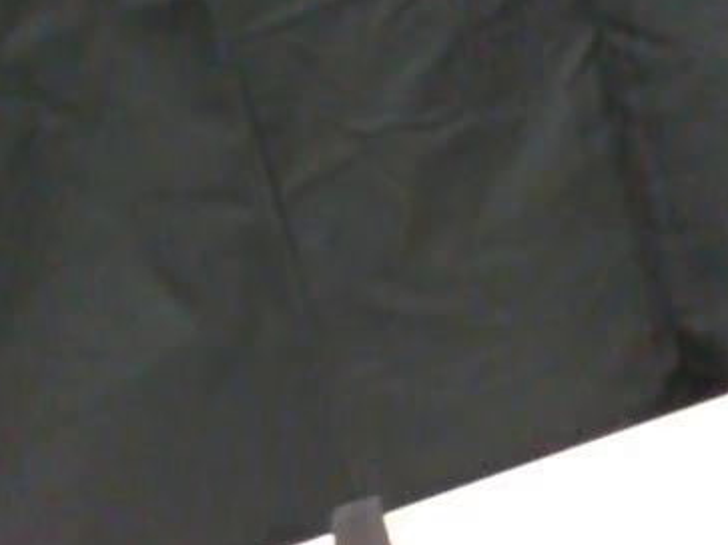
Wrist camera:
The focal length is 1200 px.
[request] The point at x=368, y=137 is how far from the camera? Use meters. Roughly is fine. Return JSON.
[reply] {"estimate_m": 0.53}
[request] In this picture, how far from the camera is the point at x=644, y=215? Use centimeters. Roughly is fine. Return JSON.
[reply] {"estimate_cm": 59}
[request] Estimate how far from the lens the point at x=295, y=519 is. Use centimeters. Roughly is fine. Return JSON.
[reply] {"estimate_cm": 58}
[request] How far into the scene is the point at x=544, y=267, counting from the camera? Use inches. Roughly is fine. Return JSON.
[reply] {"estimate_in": 23}
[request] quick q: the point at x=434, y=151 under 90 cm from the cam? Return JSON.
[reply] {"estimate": true}
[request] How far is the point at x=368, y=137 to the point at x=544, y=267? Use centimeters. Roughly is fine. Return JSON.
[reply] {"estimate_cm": 11}
